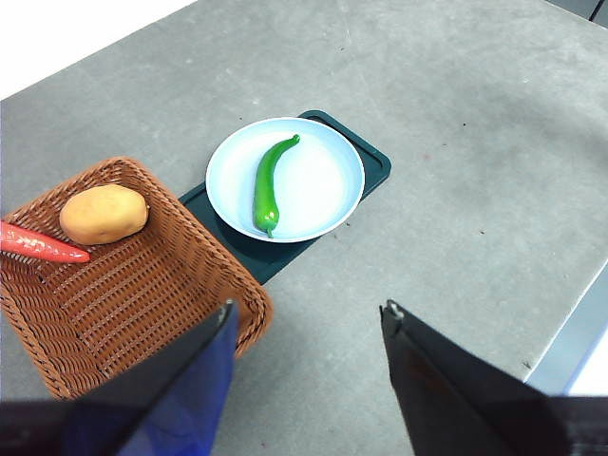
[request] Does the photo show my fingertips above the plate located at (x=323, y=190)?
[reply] No.
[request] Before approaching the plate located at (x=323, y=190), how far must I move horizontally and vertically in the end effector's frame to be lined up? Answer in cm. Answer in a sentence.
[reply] To center the plate located at (x=323, y=190) on the tool axis, the gripper moves 1.6 centimeters right and 8.1 centimeters down.
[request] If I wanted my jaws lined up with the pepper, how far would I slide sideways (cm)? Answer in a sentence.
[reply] For the fingers to line up with the pepper, the hand should shift 5.6 centimeters left.
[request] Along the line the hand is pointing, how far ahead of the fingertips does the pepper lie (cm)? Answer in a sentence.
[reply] Along the gripper's pointing direction, the pepper lies ahead of the fingertips by 41.8 centimeters.
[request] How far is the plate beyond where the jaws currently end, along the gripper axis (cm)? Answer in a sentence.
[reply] For the fingertips to be even with the plate, the arm must advance 43.8 centimeters.
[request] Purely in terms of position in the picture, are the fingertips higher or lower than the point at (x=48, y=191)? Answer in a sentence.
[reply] In the picture, the fingertips appear lower than the point at (x=48, y=191).
